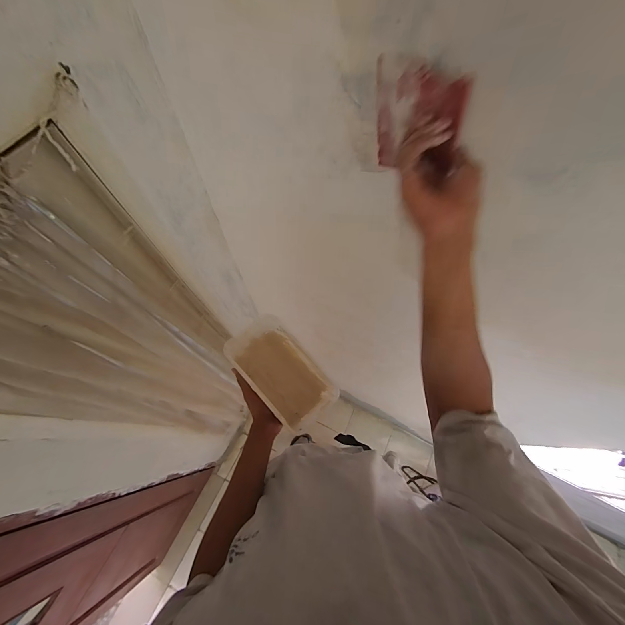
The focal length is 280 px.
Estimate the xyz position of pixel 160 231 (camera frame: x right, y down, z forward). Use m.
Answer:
(-0.322, -0.171, 0.604)

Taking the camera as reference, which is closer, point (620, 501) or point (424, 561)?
point (424, 561)

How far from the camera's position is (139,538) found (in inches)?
47.54

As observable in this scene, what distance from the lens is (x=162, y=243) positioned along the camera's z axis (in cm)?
62.6

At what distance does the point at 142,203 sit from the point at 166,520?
158.2 centimetres

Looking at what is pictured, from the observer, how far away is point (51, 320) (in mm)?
424

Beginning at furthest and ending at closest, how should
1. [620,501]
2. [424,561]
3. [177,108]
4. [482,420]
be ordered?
[620,501] → [177,108] → [482,420] → [424,561]

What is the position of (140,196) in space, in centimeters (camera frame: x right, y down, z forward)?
(-31.5, -21.3, 52.3)

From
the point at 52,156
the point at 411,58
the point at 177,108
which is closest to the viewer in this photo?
the point at 411,58

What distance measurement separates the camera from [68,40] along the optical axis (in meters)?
0.345

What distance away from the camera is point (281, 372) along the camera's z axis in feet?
2.068

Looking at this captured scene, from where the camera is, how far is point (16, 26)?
0.306 meters

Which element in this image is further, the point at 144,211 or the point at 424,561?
the point at 144,211

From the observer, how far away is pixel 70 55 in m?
0.353

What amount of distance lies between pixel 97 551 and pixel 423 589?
1270 millimetres

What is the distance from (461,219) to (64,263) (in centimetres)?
54.2

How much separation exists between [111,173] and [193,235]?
9.30 inches

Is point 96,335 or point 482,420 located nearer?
point 482,420

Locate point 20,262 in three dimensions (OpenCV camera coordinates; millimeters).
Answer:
(-386, -66, 376)

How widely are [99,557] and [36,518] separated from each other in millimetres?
550

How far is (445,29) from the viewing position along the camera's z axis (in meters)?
0.264

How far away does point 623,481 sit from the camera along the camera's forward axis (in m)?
1.150

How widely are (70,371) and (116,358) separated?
0.099 m
